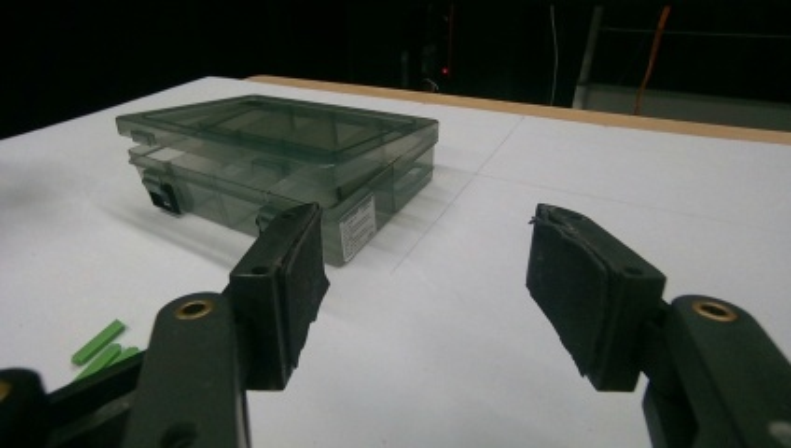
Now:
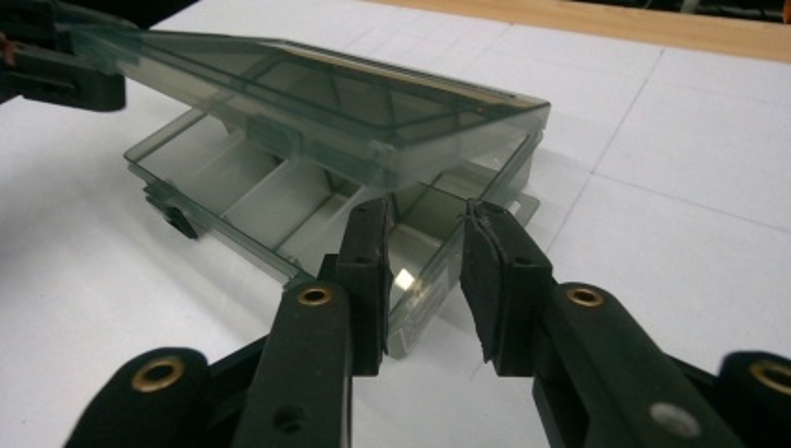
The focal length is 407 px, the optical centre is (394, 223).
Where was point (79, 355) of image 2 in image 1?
[74, 285]
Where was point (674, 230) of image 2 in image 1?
[525, 199]
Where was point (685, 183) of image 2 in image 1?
[533, 178]
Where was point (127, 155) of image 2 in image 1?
[132, 151]
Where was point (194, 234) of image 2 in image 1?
[179, 213]
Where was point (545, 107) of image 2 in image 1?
[437, 123]
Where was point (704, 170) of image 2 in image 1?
[544, 172]
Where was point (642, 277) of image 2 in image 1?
[505, 221]
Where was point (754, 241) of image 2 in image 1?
[571, 202]
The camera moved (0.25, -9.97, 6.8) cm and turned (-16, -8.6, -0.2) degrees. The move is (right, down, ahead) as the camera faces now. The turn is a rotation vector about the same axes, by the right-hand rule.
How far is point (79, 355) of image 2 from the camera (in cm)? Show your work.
In image 1: (74, 285)
Lens distortion: small
Corrected for the turn = (74, 285) rotated by (16, 8.6, 0.2) degrees = (164, 169)
Disparity in y = 169 - 355 = -186 px
Pixels from centre = 169 - 223 = -54 px
Depth = (focal length * move down - pixels from centre * move ahead) / disparity = (407 * (-9.97) - (-54) * 6.8) / (-186) = (-4057.79 - (-367.2)) / (-186) = -3690.59 / (-186) = 19.8 cm
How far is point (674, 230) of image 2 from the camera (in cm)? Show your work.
In image 1: (525, 199)
Lens distortion: small
Corrected for the turn = (525, 199) rotated by (16, 8.6, 0.2) degrees = (608, 75)
Disparity in y = 75 - 230 = -155 px
Pixels from centre = 75 - 223 = -148 px
Depth = (focal length * move down - pixels from centre * move ahead) / disparity = (407 * (-9.97) - (-148) * 6.8) / (-155) = (-4057.79 - (-1006.4)) / (-155) = -3051.39 / (-155) = 19.7 cm
